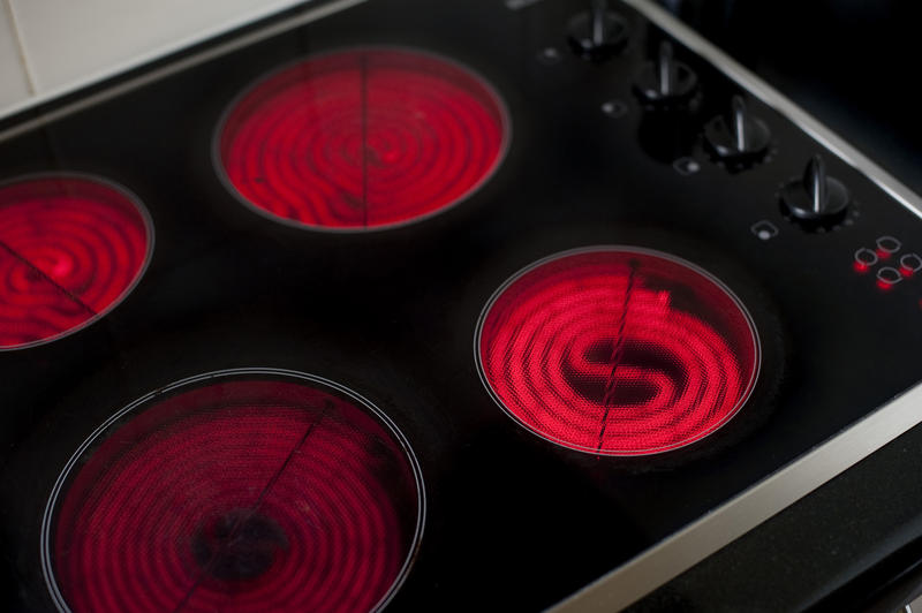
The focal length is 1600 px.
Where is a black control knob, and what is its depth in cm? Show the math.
Location: (815, 197)
Edge pixels: (794, 179), (841, 220)
Span in the image = √((841 − 794)² + (220 − 179)²) = 62 px
Real span ≈ 3.6 cm
Depth = focal length × real span ÷ span in the image = 1600 × 3.6 ÷ 62 = 92.9 cm
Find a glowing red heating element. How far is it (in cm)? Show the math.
Location: (362, 138)
Edge pixels: (219, 154), (507, 125)
Span in the image = √((507 − 219)² + (154 − 125)²) = 289 px
Real span ≈ 17.9 cm
Depth = focal length × real span ÷ span in the image = 1600 × 17.9 ÷ 289 = 99.1 cm
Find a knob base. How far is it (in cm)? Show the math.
Location: (597, 36)
Edge pixels: (567, 37), (627, 33)
Span in the image = √((627 − 567)² + (37 − 33)²) = 60 px
Real span ≈ 3.8 cm
Depth = focal length × real span ÷ span in the image = 1600 × 3.8 ÷ 60 = 101.3 cm
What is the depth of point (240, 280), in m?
0.902
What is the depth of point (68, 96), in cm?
100.9
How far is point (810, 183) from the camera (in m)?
0.909
